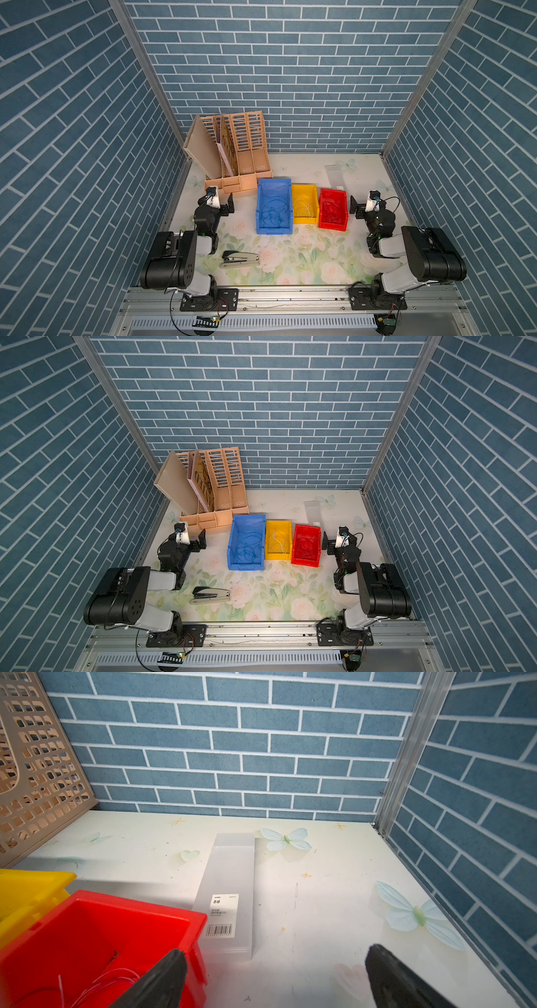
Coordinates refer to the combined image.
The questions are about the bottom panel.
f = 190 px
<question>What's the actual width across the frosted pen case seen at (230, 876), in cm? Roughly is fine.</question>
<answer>~7 centimeters</answer>
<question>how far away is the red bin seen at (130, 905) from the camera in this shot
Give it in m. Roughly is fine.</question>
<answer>~0.16 meters</answer>
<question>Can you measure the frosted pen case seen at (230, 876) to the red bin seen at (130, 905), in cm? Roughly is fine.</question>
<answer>~13 centimeters</answer>
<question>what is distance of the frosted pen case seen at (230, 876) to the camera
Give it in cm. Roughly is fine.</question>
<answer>~27 centimeters</answer>
